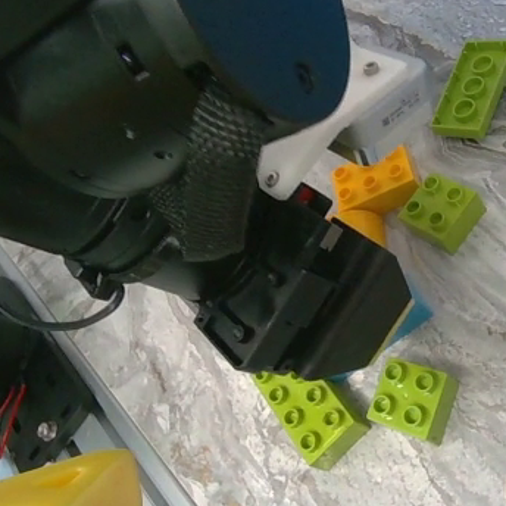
Suppose the green brick at (414, 399) gets nudged to the left in the picture; would it end up more centred?
Yes.
To put the green brick at (414, 399) dead centre, is aiming the camera a bit more to the left the correct fix?
No.
If this picture were rotated 90 degrees counterclockwise, which of the green brick at (414, 399) or the orange brick at (378, 187) would be further left?
The orange brick.
